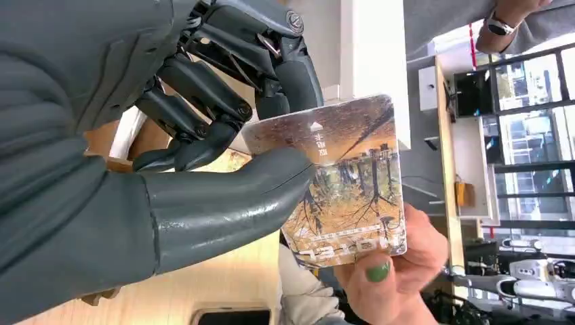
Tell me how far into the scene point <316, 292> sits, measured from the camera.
The camera is separated from point <316, 292> by 82.5 centimeters.
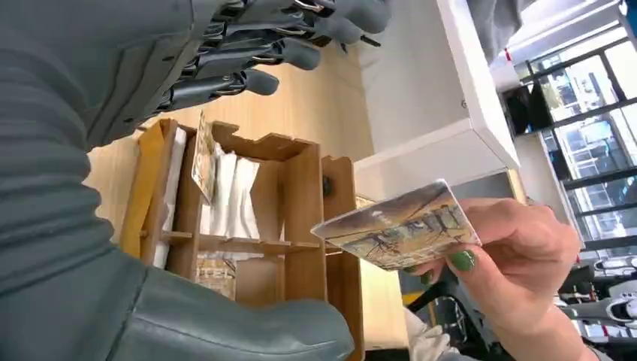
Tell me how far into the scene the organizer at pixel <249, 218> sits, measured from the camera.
The camera is separated from the organizer at pixel <249, 218> by 30.0 centimeters.
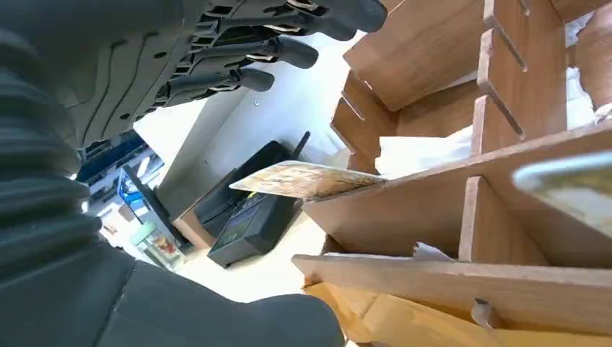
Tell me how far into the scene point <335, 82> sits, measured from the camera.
The camera is separated from point <335, 82> by 58.3 centimeters.
